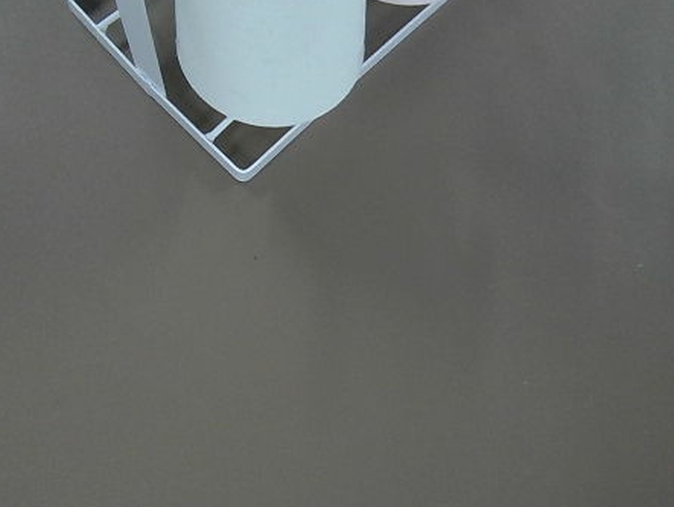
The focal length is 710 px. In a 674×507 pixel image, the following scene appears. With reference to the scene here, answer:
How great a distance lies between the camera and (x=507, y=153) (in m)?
0.378

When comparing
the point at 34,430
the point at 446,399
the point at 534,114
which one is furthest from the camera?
the point at 534,114

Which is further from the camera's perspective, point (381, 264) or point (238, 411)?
point (381, 264)

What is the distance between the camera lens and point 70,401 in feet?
1.051

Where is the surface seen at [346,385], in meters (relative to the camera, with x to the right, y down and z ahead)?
(0.004, 0.064, 0.340)

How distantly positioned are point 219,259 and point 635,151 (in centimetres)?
23.2

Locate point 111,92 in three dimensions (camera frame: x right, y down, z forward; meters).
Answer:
(-0.113, -0.081, 0.354)

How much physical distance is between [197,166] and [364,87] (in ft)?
0.320

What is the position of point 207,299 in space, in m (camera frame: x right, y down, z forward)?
(-0.062, 0.022, 0.339)

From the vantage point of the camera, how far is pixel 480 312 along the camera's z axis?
357 mm

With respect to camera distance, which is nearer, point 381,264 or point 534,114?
point 381,264

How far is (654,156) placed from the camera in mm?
391

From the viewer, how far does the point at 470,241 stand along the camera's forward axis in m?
0.365

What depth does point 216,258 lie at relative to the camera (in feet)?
1.128

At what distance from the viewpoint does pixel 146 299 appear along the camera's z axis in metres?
0.335

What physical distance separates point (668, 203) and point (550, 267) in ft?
0.259

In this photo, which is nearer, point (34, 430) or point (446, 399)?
point (34, 430)

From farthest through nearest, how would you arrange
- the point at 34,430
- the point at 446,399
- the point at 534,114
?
the point at 534,114
the point at 446,399
the point at 34,430

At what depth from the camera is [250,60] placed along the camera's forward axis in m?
0.243

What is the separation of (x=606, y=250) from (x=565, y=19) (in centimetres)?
13.3

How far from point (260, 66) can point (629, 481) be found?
268mm

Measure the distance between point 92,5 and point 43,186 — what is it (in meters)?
0.098

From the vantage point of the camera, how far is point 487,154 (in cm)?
37.6
